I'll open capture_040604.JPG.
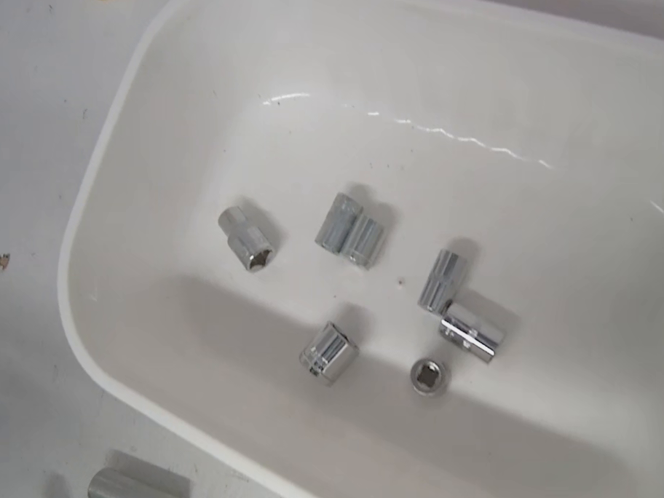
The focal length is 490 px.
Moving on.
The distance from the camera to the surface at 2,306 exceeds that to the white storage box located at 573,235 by 6.2 cm.
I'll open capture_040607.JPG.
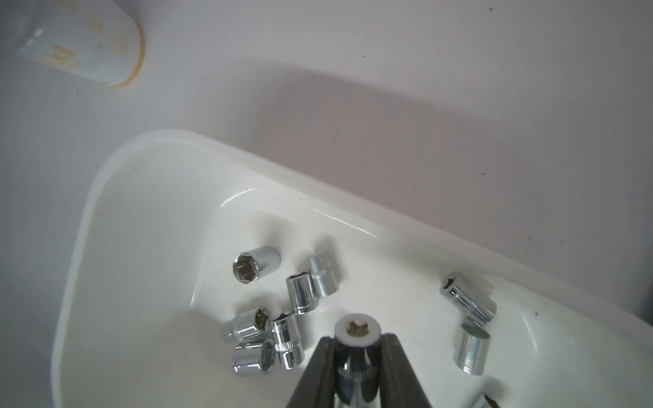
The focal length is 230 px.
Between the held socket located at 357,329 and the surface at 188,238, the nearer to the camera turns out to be the held socket located at 357,329.
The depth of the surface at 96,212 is 10.8 cm.
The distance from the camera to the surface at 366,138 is 14.5 cm.
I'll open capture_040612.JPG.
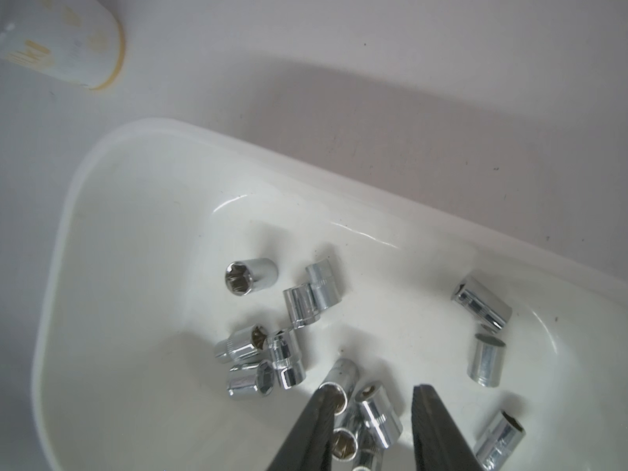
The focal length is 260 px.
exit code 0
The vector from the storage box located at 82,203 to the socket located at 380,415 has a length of 17.1 cm.
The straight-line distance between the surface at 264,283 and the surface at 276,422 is 8.4 cm.
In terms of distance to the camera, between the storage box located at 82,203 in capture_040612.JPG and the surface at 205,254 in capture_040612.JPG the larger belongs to the surface at 205,254 in capture_040612.JPG.
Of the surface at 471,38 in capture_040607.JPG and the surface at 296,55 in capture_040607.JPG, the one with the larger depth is the surface at 296,55 in capture_040607.JPG.
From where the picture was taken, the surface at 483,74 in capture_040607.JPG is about 13.1 cm away.
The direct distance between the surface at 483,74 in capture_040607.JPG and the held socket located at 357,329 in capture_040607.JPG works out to 14.5 cm.
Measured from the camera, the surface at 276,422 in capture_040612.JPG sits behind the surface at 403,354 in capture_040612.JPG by 2.7 cm.
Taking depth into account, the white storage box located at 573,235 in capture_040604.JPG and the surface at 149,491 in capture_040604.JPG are 21.9 cm apart.
